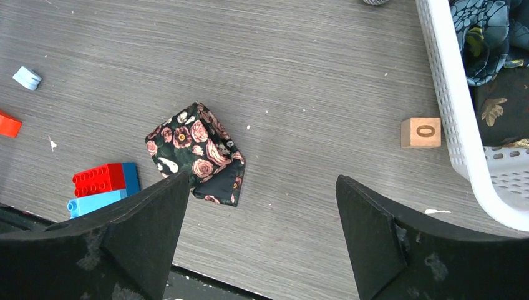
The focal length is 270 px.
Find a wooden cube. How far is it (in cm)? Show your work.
Pixel: (419, 128)
Edge pixels: (421, 117), (421, 147)
Size in the image = 147 - 117 = 30 px
Actual size: about 3.1 cm
Depth = focal length * actual size / size in the image = 270 * 3.1 / 30 = 27.9 cm
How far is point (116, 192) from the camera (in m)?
0.313
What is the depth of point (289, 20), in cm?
33.4
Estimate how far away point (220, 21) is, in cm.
34.7
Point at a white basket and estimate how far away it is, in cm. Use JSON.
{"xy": [498, 170], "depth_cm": 28.6}
